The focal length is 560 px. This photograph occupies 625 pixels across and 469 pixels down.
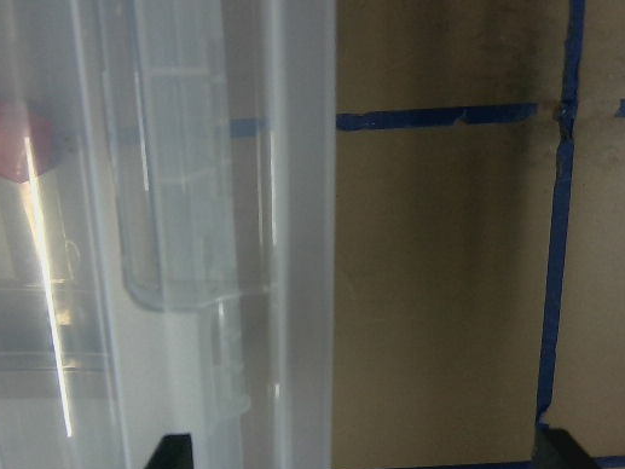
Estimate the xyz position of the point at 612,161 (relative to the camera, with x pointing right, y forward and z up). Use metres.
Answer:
(0.173, 0.319, 0.042)

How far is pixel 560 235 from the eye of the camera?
33.1cm

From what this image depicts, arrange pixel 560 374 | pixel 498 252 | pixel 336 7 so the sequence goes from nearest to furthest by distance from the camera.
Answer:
pixel 336 7 < pixel 498 252 < pixel 560 374

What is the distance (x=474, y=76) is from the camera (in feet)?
1.001

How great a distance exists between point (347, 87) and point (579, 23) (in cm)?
12.9

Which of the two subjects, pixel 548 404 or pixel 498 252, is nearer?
pixel 498 252

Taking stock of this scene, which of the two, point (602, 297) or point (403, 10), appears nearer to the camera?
point (403, 10)

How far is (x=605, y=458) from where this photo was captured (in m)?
0.378

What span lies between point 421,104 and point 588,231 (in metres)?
0.128

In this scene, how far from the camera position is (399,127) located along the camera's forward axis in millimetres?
313

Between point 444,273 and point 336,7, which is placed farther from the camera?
point 444,273

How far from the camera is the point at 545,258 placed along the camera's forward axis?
0.336 meters

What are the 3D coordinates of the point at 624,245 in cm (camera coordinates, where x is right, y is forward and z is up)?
(18.9, 33.4, -0.7)

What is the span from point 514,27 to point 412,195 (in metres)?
0.105

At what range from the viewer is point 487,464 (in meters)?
0.379

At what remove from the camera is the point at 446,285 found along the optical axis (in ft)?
1.118

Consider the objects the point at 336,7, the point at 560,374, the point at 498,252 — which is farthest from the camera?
the point at 560,374

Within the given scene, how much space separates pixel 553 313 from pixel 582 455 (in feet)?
0.777

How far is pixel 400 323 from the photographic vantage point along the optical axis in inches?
13.70

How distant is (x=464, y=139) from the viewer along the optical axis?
315mm

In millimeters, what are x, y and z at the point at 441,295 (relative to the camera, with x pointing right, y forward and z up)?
(80, 343, -38)

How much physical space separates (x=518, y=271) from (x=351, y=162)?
12.3 centimetres
